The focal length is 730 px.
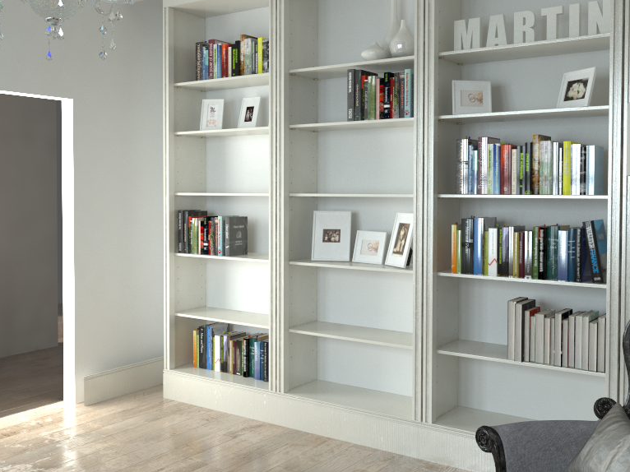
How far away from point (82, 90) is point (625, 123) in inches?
131

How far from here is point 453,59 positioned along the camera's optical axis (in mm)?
3862

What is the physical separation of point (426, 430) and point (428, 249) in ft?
3.10

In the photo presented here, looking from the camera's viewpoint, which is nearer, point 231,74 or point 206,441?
point 206,441

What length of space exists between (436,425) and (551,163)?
1.46 meters

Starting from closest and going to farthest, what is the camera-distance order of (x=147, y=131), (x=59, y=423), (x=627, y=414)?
(x=627, y=414) → (x=59, y=423) → (x=147, y=131)

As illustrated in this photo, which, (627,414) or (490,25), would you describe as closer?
(627,414)

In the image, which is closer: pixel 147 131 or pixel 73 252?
pixel 73 252

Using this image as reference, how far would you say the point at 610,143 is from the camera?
324 cm

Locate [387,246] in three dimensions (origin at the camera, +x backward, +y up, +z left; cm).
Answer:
(-436, -6, -43)

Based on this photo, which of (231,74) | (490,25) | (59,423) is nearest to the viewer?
(490,25)

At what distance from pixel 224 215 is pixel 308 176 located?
2.14 feet

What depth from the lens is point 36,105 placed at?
249 inches

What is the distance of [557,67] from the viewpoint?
373 cm

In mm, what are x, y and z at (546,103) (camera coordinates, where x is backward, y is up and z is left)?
(-3773, 691, -1204)

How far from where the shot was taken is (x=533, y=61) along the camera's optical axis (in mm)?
3797

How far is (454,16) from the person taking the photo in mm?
3943

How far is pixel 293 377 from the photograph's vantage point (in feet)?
14.8

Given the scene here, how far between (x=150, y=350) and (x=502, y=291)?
268 cm

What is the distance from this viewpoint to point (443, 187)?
3906 millimetres

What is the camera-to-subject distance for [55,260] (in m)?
6.55

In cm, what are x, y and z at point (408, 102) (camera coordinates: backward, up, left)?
(-387, 71, -50)

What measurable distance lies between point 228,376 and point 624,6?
316 centimetres
